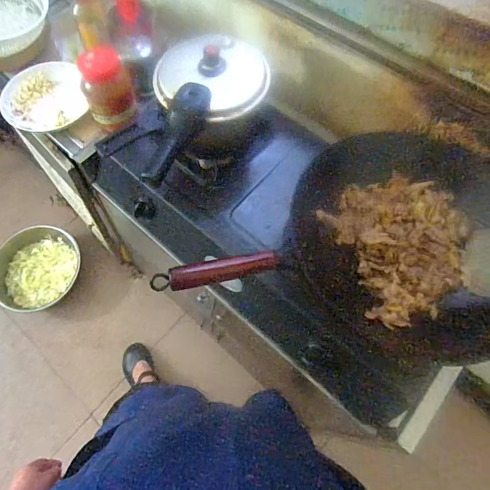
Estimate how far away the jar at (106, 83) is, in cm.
80.3
